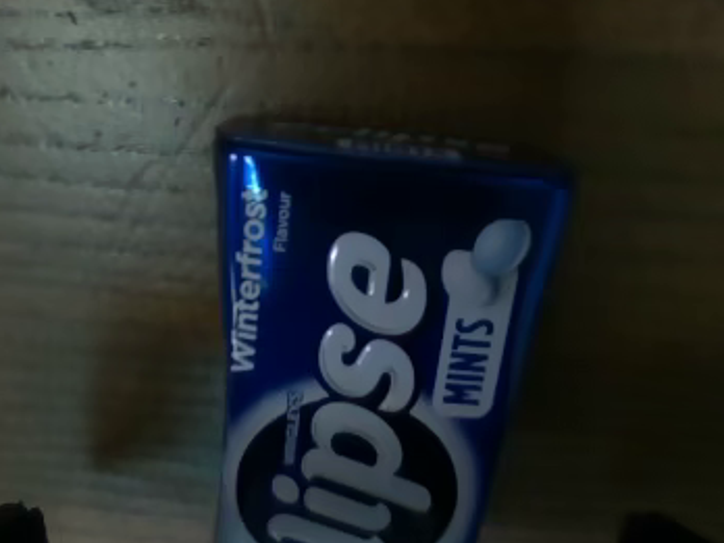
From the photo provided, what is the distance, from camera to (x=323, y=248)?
7.1cm

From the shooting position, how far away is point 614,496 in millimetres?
106

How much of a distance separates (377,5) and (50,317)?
62 millimetres

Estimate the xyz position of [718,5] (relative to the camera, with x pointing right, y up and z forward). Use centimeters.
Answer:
(4.3, 3.2, 8.5)

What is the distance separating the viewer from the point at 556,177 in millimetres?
71

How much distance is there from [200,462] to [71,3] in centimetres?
6.7

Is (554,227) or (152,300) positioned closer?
(554,227)

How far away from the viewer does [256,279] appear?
72 millimetres

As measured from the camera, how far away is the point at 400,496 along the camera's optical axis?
0.258ft

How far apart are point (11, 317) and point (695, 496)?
0.352 feet

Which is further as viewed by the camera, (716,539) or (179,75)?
(716,539)

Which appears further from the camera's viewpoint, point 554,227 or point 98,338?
point 98,338

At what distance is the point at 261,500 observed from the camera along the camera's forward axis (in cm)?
8.0

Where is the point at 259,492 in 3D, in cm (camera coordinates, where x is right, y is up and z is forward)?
(-1.2, -2.6, 8.0)

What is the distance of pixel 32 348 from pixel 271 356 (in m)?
0.045

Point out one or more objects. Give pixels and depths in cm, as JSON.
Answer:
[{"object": "blue mint tin", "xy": [385, 442], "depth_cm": 7.7}]

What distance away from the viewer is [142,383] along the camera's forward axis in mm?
100

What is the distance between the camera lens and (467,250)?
71mm
